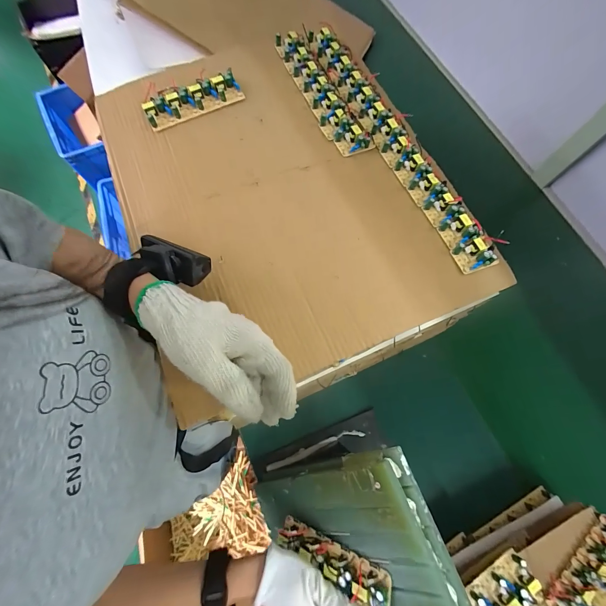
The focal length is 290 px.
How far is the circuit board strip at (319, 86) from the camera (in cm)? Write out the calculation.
Edge pixels: (281, 34), (357, 152)
Actual size ~ 20.8 cm
Apparent size = sqrt((357 - 281)**2 + (152 - 34)**2) = 140 px
Distance = focal length * actual size / apparent size = 290 * 20.8 / 140 = 43.1 cm
